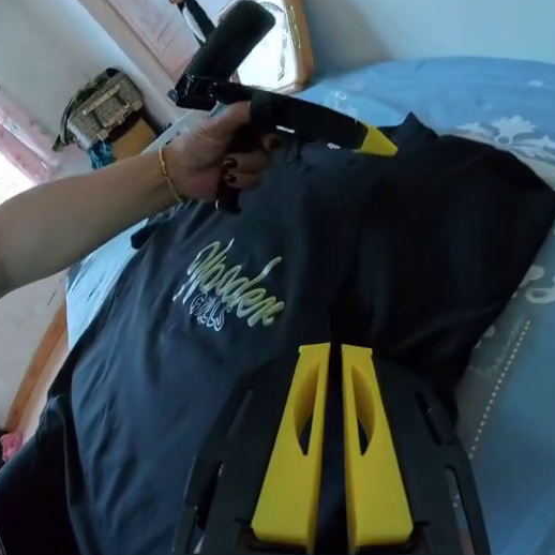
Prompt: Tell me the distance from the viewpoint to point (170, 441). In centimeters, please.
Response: 27.3cm, roughly.

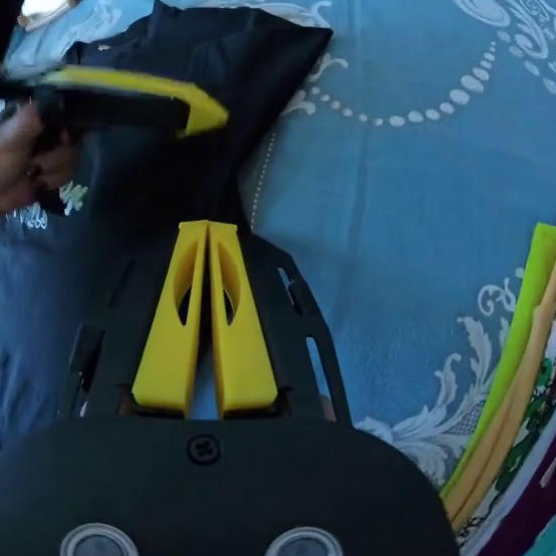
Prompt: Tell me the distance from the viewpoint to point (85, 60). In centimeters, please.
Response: 31.2cm, roughly.

